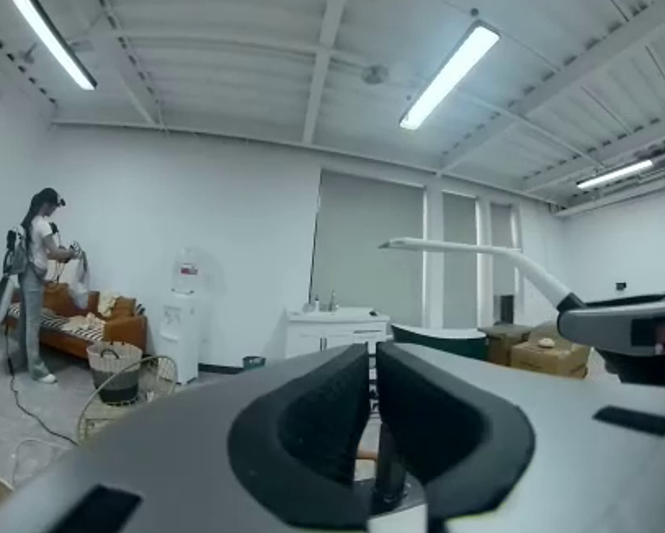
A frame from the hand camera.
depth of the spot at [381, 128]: 2.463 meters.
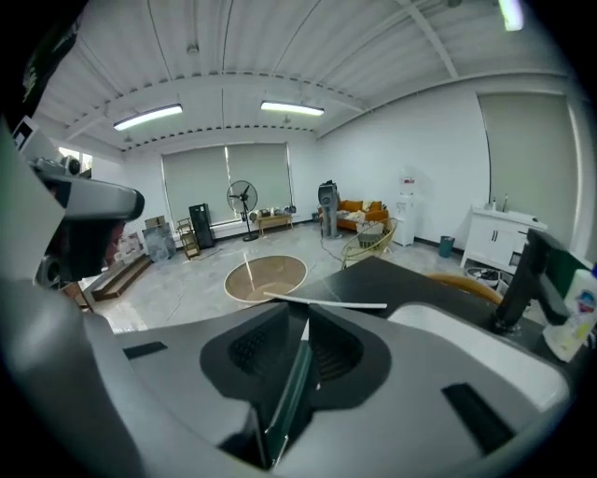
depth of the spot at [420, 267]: 1.462 meters.
